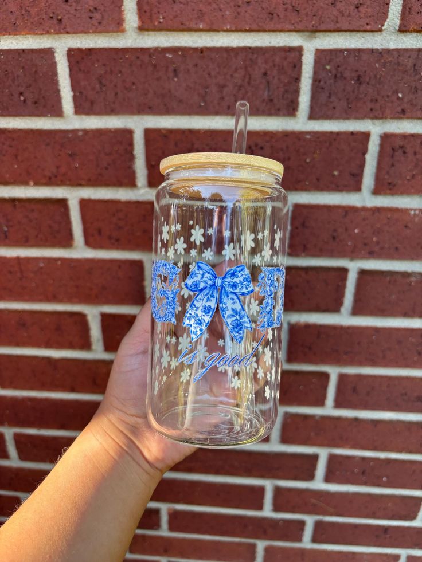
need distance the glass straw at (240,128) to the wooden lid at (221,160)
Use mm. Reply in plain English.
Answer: The distance is about 38 mm.
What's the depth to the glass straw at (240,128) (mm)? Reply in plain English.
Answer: The depth is 289 mm.
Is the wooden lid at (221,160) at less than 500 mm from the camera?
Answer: Yes
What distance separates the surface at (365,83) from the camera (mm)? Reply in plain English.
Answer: The surface at (365,83) sits about 315 mm away.
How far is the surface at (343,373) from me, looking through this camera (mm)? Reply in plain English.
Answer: It's about 371 mm away.
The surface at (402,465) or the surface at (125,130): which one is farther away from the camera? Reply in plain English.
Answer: The farther one is the surface at (402,465).
